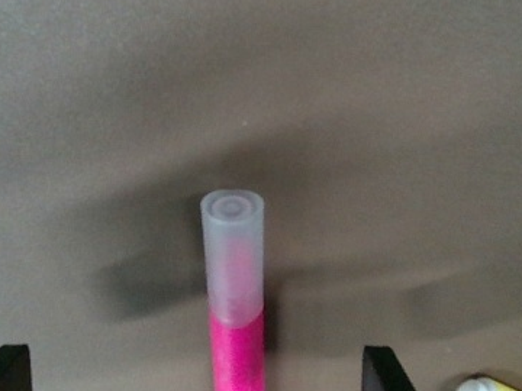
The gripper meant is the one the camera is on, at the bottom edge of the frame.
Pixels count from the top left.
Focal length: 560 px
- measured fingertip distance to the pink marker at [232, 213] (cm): 6
